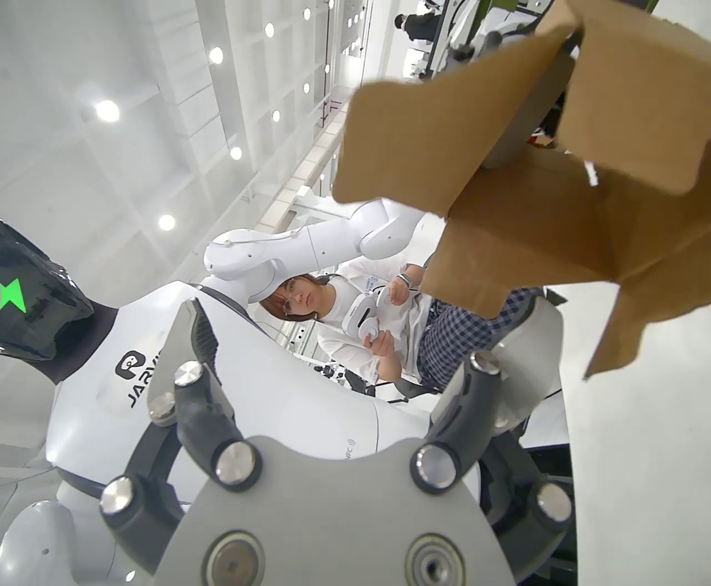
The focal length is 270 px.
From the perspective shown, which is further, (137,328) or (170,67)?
(170,67)

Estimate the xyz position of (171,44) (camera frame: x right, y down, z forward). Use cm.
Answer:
(-238.6, -320.4, 317.7)

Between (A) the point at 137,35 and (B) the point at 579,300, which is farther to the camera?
(A) the point at 137,35

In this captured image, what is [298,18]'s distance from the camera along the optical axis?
4701 millimetres

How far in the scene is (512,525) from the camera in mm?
60

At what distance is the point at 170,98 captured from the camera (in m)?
3.449

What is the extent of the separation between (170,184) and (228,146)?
1281mm

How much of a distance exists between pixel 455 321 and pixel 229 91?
17.193 ft

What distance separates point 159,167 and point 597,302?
489.3 cm

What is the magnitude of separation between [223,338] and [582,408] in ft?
1.479

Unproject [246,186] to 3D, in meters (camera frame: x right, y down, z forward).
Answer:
(-2.029, -1.916, 5.069)

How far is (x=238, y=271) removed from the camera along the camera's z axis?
0.461 metres

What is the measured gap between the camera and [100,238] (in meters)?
3.248

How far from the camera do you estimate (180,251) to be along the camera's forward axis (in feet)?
14.033

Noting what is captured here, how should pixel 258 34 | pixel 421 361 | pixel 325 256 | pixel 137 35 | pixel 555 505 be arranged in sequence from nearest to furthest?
pixel 555 505
pixel 325 256
pixel 421 361
pixel 137 35
pixel 258 34

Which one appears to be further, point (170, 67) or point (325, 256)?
point (170, 67)

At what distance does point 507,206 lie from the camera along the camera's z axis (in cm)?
11.6

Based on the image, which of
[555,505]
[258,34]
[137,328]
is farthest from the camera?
[258,34]

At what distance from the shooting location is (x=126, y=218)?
3.462 metres

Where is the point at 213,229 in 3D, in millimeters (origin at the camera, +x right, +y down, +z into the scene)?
(-2441, -979, 4622)

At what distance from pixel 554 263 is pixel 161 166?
192.44 inches

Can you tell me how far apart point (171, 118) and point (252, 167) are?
1619 millimetres

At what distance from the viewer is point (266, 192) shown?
220.55 inches
